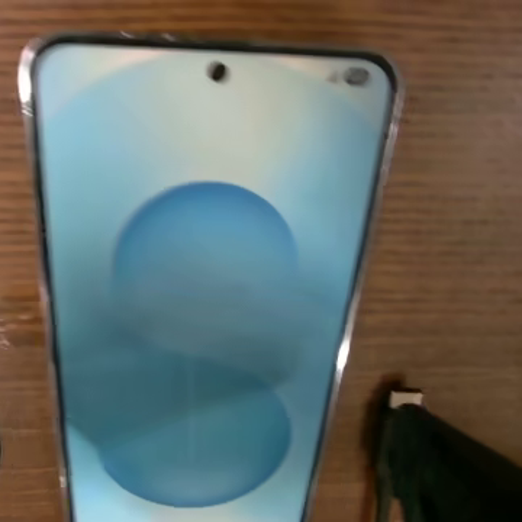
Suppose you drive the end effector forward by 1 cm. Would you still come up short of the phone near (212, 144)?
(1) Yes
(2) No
(1)
